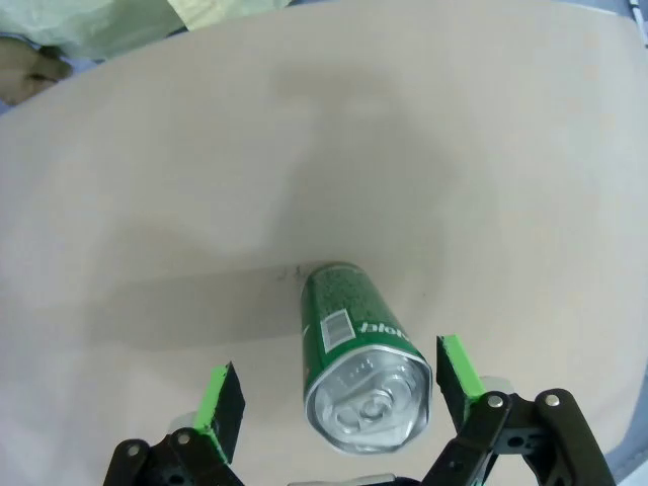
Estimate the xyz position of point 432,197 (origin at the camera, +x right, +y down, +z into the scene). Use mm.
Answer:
(84, -39, 257)

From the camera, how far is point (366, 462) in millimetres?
303

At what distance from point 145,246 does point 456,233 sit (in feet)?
0.730

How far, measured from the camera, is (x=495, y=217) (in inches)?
10.74

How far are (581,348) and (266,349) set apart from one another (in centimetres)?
34.1

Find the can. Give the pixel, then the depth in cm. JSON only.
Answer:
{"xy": [355, 345], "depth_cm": 11.6}

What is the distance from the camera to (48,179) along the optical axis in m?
0.193

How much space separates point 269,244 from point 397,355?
0.142m

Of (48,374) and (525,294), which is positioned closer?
(48,374)

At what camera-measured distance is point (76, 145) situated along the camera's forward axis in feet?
0.637

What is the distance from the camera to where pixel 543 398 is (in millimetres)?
89

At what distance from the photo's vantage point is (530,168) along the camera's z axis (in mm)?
264

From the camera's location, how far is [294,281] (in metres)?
0.247

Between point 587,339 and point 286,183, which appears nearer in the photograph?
point 286,183

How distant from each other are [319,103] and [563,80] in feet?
0.677

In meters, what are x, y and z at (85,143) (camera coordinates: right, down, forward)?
(-0.148, -0.069, 0.196)

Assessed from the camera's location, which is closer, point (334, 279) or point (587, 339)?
point (334, 279)

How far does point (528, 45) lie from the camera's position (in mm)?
222
